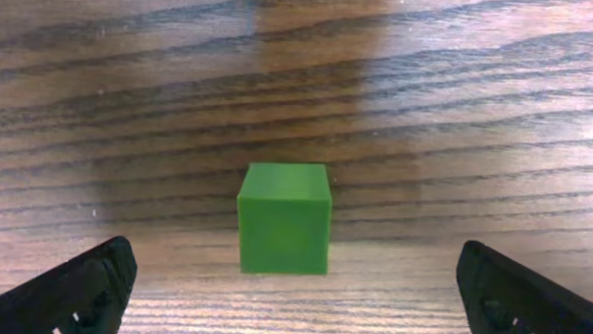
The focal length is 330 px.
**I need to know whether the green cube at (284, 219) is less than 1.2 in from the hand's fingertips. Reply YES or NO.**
YES.

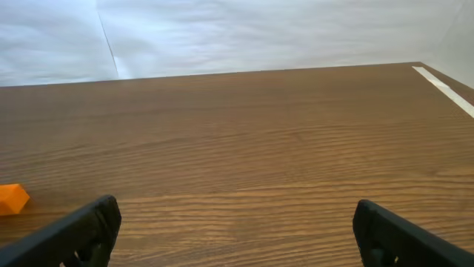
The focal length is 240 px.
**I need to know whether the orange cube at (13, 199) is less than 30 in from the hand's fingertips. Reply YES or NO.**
YES.

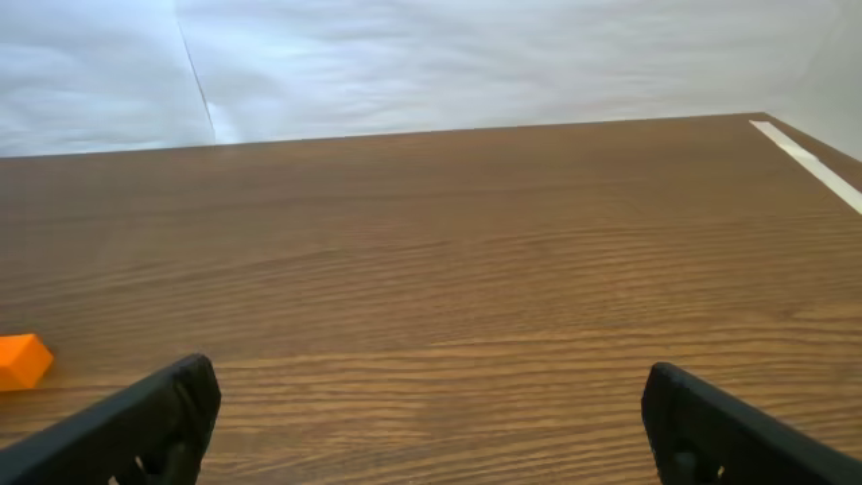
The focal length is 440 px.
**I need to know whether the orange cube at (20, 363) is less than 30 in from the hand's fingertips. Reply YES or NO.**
YES.

